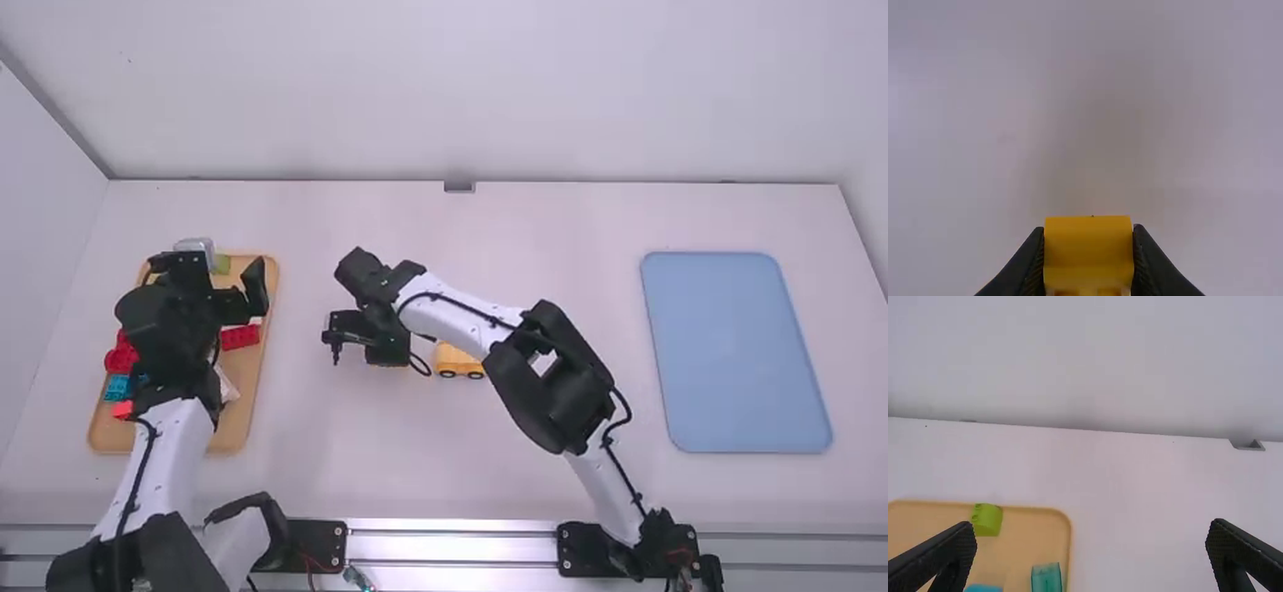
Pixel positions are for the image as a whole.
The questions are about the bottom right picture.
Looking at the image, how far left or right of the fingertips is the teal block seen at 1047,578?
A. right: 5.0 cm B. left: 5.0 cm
B
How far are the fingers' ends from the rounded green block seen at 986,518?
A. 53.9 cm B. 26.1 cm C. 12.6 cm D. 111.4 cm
B
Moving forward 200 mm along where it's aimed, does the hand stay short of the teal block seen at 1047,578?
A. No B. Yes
A
